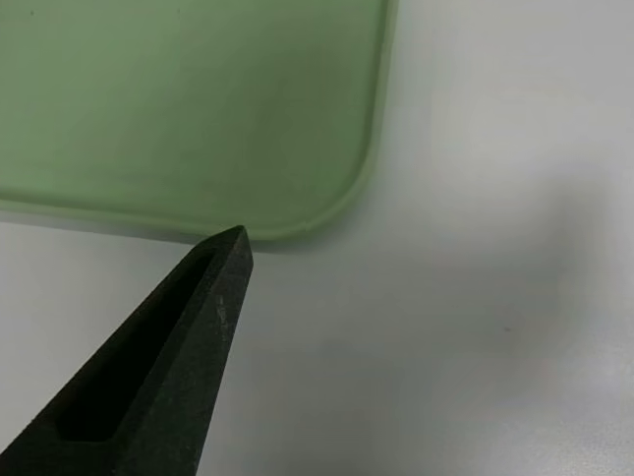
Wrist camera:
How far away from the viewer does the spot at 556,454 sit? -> 18.7 cm.
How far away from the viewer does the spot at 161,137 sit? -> 22.5 cm.
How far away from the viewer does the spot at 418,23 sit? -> 21.4 cm.
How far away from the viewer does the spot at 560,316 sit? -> 19.2 cm.
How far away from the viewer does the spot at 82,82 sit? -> 23.4 cm.
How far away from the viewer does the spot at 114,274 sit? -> 22.5 cm.
